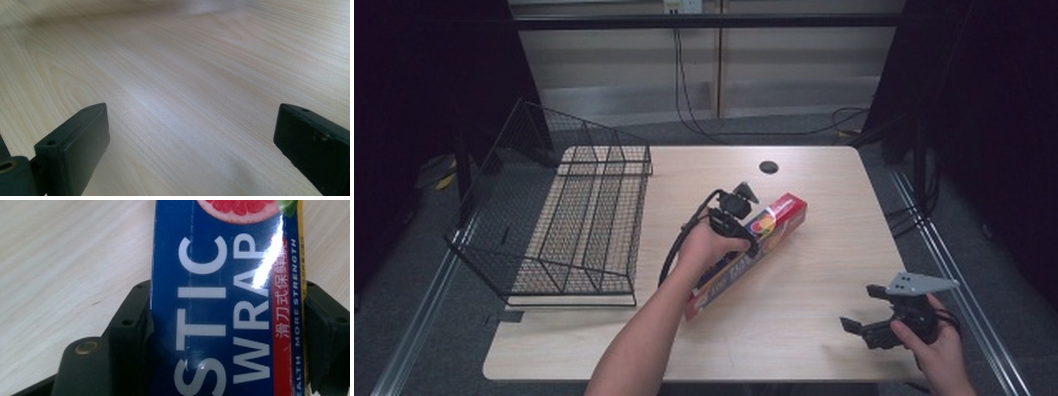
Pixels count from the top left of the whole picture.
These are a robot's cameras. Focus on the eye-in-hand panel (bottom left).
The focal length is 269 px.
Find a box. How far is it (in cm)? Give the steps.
Location: (226, 287)
Opposite edges: (151, 281), (304, 281)
Span in pixels = 304 - 151 = 153 px
Physical span: about 4.8 cm
Distance = focal length * physical span / span in pixels = 269 * 4.8 / 153 = 8.4 cm
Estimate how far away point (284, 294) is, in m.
0.08
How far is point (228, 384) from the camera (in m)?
0.08
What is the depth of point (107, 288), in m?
0.16
